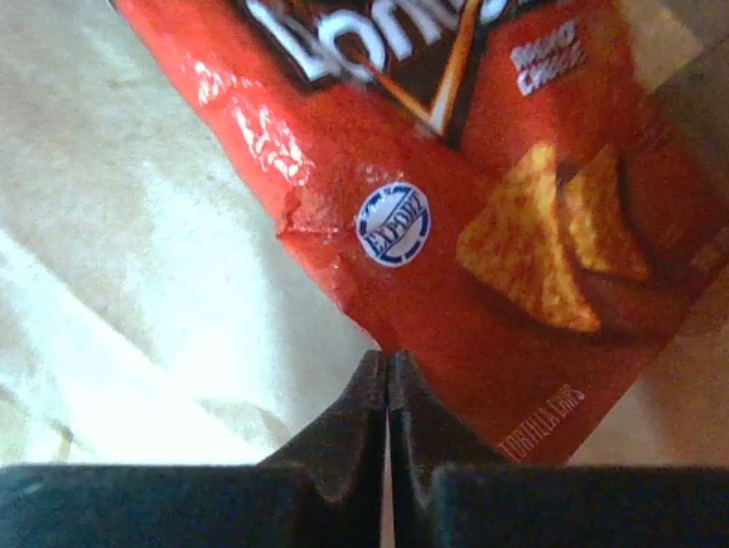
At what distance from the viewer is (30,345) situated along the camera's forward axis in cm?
17.6

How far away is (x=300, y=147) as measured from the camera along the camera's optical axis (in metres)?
0.154

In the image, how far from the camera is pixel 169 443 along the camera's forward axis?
17.9cm

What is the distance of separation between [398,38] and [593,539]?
0.155 m

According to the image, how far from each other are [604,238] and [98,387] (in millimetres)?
158

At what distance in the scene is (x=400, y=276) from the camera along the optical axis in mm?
158

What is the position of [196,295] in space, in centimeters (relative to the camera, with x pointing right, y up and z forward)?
(-5.3, -0.7, 19.0)

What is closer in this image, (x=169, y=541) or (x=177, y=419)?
(x=169, y=541)

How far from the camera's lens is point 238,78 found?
0.154 m

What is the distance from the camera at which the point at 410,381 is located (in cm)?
11.8

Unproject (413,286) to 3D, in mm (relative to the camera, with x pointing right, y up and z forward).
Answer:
(13, -4, 159)

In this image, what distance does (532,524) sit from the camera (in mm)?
31

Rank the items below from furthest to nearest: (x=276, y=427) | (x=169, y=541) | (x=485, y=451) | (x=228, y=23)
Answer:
(x=276, y=427)
(x=228, y=23)
(x=485, y=451)
(x=169, y=541)

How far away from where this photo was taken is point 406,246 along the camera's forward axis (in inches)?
6.22

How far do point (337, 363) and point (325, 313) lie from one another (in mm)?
17

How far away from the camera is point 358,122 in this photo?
157 millimetres

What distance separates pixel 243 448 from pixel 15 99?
0.129 m

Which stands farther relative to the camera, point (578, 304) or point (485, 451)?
point (578, 304)

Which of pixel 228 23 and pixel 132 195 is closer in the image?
pixel 228 23

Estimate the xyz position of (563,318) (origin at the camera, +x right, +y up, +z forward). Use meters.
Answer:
(0.057, -0.013, 0.167)

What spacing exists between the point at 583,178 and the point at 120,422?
6.15 inches

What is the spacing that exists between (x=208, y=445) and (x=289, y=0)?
0.130 metres

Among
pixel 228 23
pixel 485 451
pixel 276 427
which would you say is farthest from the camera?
pixel 276 427
